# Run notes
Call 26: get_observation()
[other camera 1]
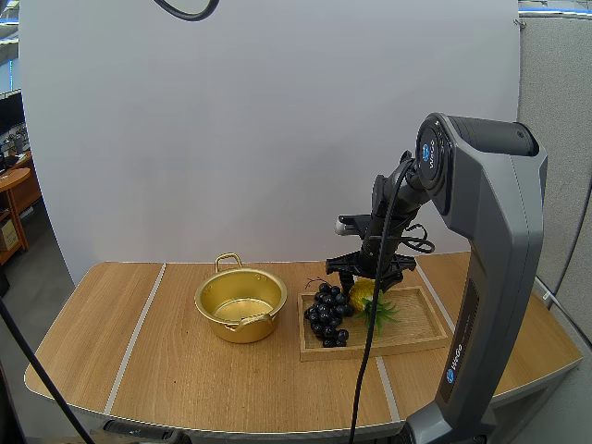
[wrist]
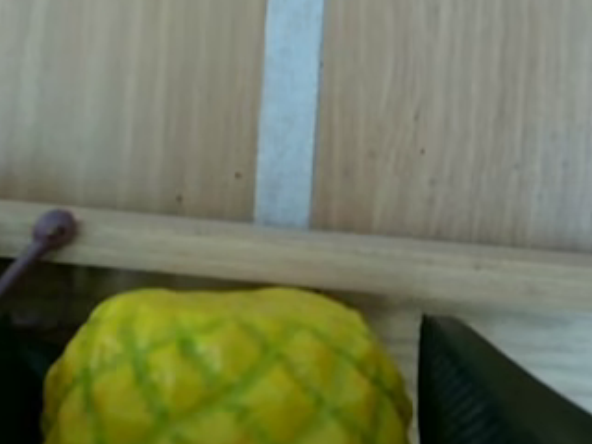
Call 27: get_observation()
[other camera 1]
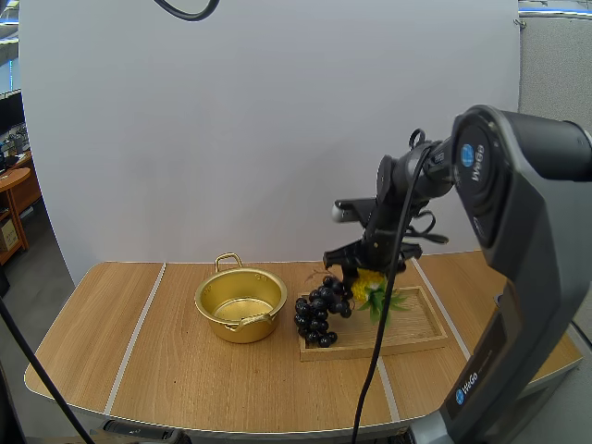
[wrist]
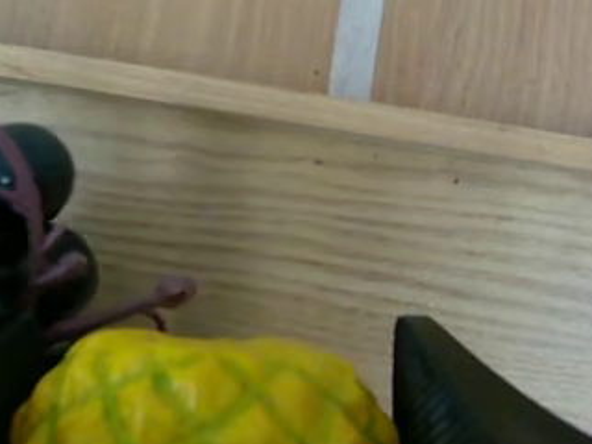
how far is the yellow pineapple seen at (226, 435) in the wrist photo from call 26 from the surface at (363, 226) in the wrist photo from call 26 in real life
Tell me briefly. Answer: Roughly 0.07m.
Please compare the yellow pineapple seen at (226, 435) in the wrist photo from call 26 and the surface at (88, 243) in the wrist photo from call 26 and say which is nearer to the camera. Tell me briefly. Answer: the yellow pineapple seen at (226, 435) in the wrist photo from call 26
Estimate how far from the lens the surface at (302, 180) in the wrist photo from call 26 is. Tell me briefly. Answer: 0.16m.
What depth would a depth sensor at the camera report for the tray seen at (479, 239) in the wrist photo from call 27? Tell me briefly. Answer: I'd estimate 0.19m.
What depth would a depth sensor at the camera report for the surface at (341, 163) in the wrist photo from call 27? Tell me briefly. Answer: Looks like 0.19m.
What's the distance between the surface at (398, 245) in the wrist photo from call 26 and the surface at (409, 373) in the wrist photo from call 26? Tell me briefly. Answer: Around 0.03m.
